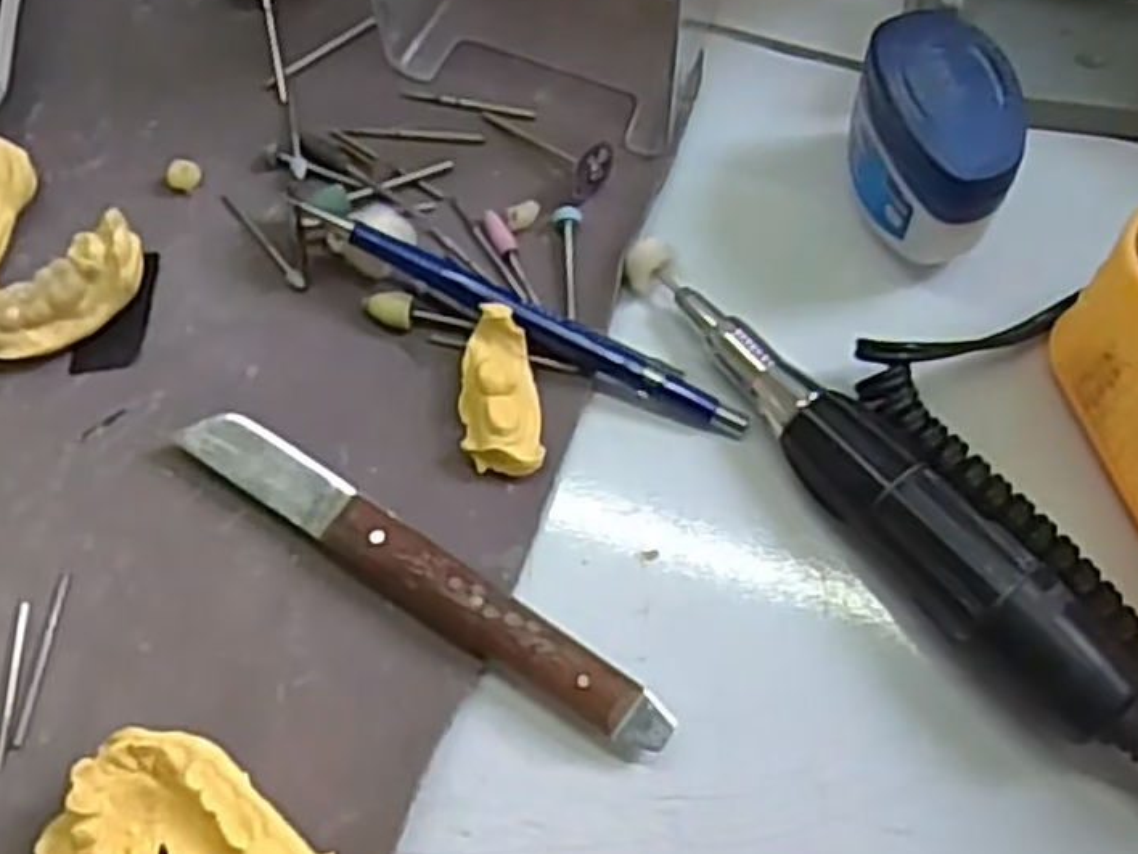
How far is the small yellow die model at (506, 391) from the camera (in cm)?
30.7
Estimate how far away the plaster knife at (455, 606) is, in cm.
29.1
